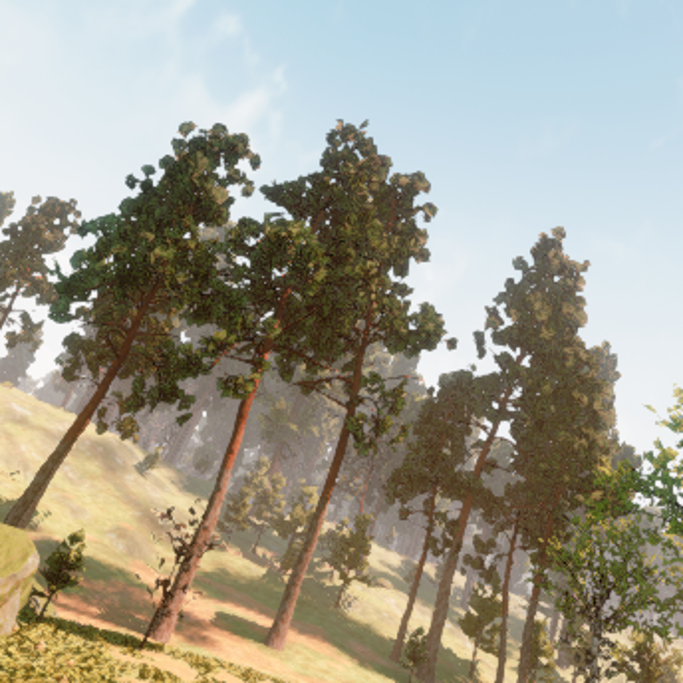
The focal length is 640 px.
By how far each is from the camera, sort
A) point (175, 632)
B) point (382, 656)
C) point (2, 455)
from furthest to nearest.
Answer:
point (2, 455), point (382, 656), point (175, 632)

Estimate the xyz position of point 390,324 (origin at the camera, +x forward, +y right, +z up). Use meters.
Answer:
(45.41, 3.65, 1.45)

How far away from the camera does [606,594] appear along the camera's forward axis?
47.0 meters

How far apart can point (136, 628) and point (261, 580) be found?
27.8 m

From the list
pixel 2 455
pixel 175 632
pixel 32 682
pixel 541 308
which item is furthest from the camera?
pixel 2 455

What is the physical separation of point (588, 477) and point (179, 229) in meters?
40.1

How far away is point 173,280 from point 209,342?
13.6 ft

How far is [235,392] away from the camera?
3940cm

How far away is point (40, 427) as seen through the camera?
79.3 m

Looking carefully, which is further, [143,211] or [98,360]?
[98,360]

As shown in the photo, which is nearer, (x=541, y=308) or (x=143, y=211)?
(x=143, y=211)

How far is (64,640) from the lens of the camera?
2951 centimetres

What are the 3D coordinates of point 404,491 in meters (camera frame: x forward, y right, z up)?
(60.14, 6.05, -12.98)

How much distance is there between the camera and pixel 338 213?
4958 cm

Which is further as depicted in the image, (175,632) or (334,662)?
(334,662)

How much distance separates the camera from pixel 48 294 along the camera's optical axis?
220 ft

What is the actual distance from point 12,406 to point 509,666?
6271cm

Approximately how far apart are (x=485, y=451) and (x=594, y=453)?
35.0 feet

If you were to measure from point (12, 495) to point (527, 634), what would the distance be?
144 feet

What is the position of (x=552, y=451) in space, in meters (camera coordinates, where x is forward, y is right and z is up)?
(57.45, 19.22, -9.56)

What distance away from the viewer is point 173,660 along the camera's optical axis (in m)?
32.6

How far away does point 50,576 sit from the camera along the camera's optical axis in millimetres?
32033

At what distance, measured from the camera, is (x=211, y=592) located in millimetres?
57145
